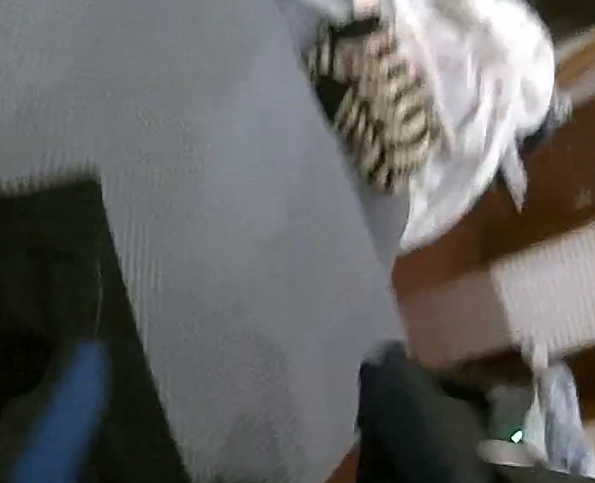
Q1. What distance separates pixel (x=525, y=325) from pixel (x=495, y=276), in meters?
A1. 0.42

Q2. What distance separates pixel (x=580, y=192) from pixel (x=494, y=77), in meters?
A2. 2.73

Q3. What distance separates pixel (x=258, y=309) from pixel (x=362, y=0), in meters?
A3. 0.67

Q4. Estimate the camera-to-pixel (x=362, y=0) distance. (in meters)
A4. 0.83

